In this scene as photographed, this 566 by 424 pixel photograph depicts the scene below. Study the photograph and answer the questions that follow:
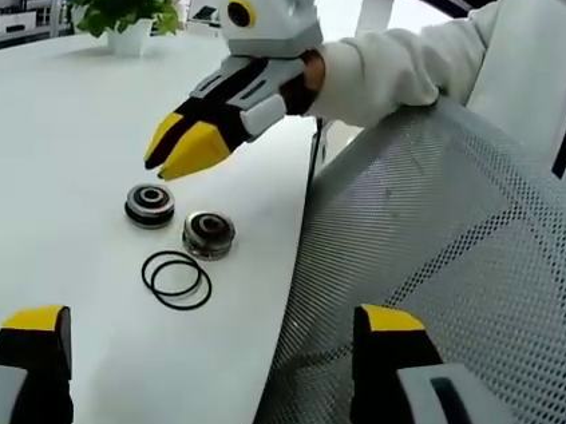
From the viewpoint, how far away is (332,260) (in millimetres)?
270

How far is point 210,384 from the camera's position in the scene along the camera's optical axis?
0.473 ft

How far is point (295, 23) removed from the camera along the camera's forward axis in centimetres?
17.3

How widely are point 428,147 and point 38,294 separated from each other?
0.350 metres

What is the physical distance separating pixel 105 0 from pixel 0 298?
2.742ft

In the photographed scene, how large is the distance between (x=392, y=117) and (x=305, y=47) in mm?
173

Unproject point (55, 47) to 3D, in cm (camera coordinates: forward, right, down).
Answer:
(63.5, -78.5, -58.3)

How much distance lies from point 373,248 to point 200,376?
0.563ft

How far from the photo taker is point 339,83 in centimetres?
24.5

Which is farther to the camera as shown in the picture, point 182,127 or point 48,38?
point 48,38

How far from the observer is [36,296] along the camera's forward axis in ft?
0.432

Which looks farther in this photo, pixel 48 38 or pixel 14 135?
pixel 48 38

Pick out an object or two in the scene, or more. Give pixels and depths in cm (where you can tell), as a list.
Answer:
- wheels (150, 203): 21.7 cm
- rings (178, 278)

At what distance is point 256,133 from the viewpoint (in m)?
0.191

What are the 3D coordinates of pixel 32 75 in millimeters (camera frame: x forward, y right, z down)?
(401, -559, -307)

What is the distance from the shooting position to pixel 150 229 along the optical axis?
0.220 m

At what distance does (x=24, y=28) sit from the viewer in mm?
1212
